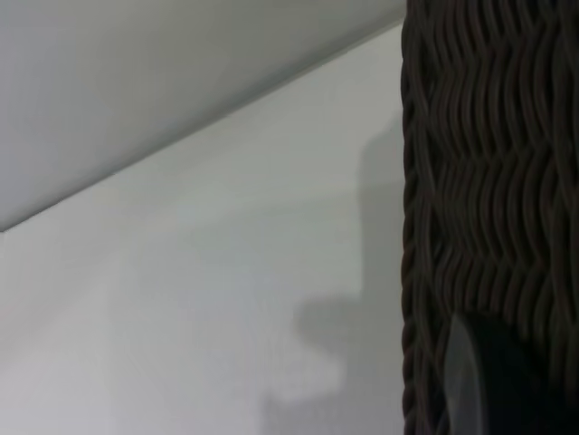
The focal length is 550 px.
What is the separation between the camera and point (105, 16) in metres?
0.321

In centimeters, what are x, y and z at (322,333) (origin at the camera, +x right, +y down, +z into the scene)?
(1.6, 6.7, 33.9)

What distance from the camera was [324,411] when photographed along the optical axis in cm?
32.6

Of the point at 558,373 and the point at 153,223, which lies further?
the point at 153,223

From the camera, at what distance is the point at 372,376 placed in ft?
1.071

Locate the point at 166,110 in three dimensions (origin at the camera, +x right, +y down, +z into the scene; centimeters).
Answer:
(-9.2, -8.1, 39.6)

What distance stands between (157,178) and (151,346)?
0.119 m

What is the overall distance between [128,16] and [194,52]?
0.050m

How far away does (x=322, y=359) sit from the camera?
335mm

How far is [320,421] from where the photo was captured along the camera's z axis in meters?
0.325

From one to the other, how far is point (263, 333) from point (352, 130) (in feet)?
0.480

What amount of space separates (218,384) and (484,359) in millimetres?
263

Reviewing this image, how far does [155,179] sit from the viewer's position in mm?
397

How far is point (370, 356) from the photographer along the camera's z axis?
1.082 feet

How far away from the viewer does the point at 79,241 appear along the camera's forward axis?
1.286ft

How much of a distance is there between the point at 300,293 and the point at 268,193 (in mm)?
72

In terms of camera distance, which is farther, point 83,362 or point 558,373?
point 83,362

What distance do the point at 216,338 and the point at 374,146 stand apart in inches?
6.36

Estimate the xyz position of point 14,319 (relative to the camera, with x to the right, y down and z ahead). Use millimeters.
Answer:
(-191, 65, 382)

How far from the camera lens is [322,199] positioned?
1.193ft
